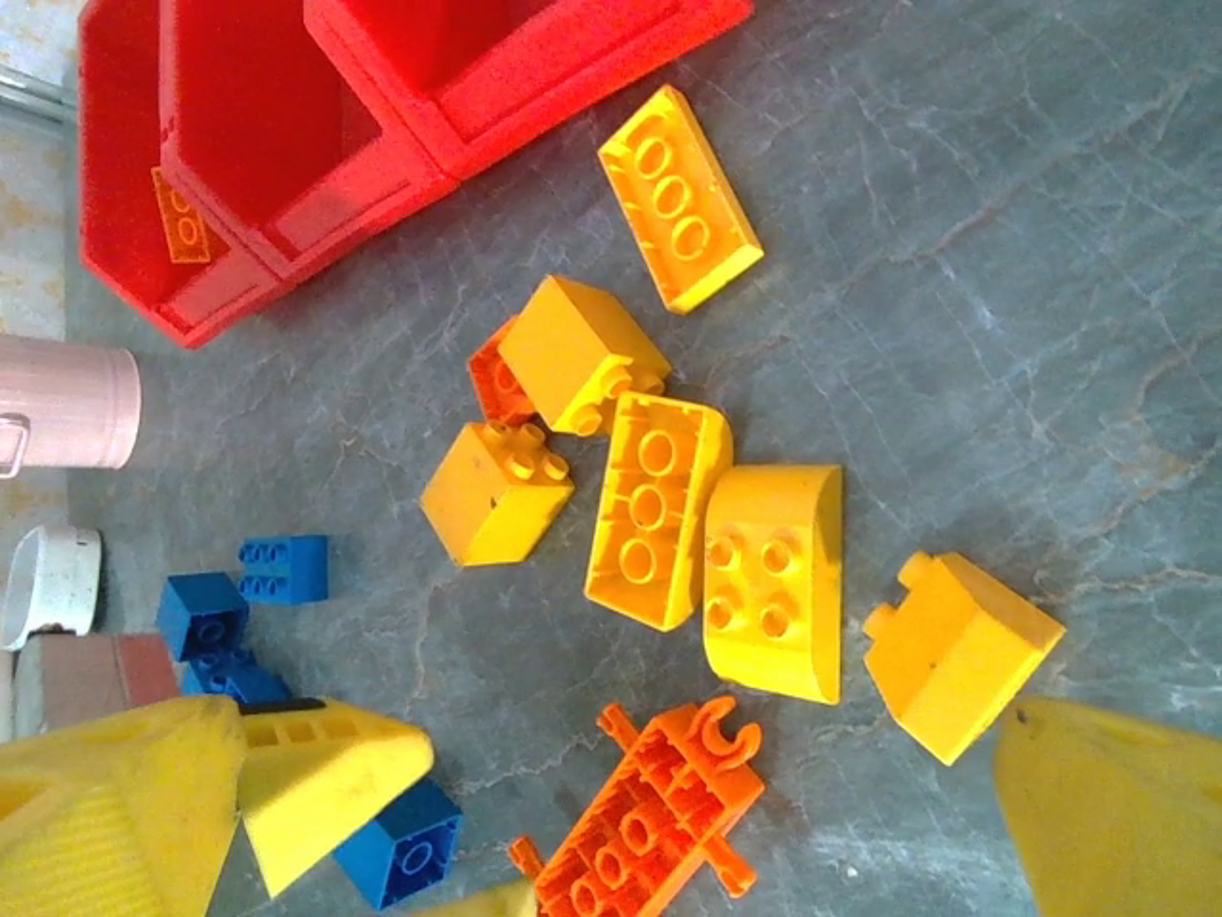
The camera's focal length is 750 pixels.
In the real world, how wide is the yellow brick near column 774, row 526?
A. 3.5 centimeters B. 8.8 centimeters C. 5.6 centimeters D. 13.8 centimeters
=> A
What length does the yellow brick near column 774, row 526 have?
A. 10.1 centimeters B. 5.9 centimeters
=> B
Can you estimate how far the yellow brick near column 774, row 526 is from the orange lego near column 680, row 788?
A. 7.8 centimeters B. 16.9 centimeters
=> A
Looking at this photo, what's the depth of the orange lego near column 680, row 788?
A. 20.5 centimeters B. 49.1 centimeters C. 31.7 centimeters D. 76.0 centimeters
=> A
